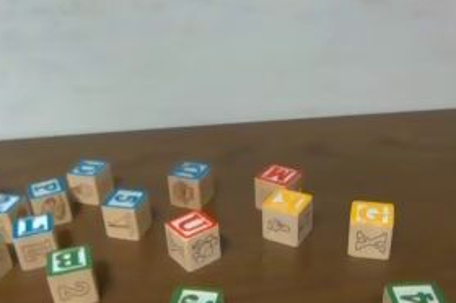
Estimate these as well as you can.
Should a gripper that must stay clear of the wooden block @ <194, 232> avoid moving right from the pale pineapple block @ <287, 206>, as seen by the camera?
Options: yes | no
no
To touch the wooden block @ <194, 232> and then the pale pineapple block @ <287, 206>, should the gripper travel to the left or right?
Options: right | left
right
